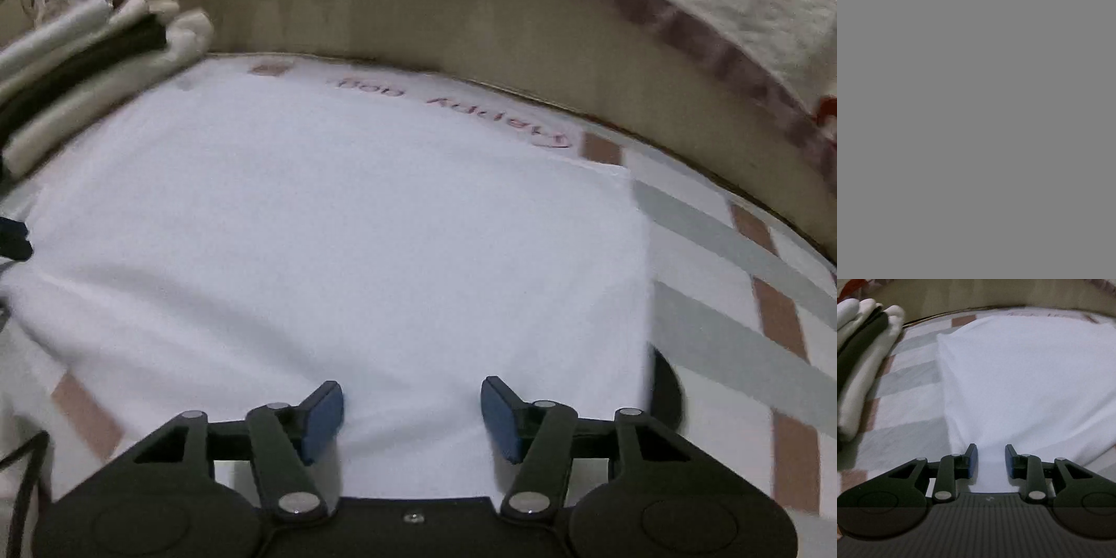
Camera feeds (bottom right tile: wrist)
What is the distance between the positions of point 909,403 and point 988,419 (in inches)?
4.88

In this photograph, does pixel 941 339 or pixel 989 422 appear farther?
pixel 941 339

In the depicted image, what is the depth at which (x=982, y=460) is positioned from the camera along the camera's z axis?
0.156 meters

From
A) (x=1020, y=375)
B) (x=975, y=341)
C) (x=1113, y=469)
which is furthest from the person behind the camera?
(x=975, y=341)

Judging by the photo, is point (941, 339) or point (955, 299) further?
point (955, 299)

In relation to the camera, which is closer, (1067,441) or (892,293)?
(1067,441)

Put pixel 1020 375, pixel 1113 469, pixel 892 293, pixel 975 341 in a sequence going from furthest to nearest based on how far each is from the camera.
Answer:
pixel 892 293
pixel 975 341
pixel 1020 375
pixel 1113 469

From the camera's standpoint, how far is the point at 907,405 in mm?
226

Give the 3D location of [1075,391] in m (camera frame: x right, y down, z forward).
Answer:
(0.138, -0.036, 0.191)

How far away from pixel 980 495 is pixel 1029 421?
0.432 feet

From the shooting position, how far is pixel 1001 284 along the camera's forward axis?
14.10 inches

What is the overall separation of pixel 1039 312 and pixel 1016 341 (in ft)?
0.748

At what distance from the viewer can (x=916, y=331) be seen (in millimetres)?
373

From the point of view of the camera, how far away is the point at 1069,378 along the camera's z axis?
0.204m

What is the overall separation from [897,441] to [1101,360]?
1.243ft

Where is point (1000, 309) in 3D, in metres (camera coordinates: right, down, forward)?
(0.067, -0.326, 0.396)

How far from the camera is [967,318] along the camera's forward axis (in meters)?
0.371

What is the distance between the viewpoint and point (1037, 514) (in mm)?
49

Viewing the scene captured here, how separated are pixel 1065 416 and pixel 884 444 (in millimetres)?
239

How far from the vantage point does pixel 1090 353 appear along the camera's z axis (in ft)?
0.781

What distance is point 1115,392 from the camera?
183 millimetres

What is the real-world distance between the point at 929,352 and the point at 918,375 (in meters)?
0.071

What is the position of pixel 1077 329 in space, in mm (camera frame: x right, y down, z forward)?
(235, -210, 280)
